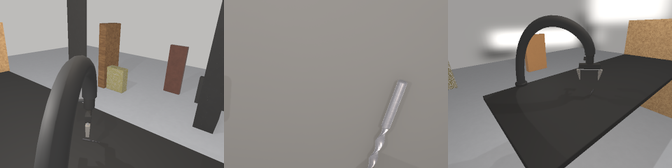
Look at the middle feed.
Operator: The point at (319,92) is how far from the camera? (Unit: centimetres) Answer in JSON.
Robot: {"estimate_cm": 19.7}
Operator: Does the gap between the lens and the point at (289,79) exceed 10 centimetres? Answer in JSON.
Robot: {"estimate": true}
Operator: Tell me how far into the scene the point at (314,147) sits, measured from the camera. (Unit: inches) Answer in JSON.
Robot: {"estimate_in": 8.4}
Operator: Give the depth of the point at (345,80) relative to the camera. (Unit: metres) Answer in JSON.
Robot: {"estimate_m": 0.193}
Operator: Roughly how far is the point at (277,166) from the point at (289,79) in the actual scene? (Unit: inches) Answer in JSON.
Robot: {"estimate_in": 2.9}
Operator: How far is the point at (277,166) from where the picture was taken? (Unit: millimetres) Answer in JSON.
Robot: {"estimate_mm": 220}
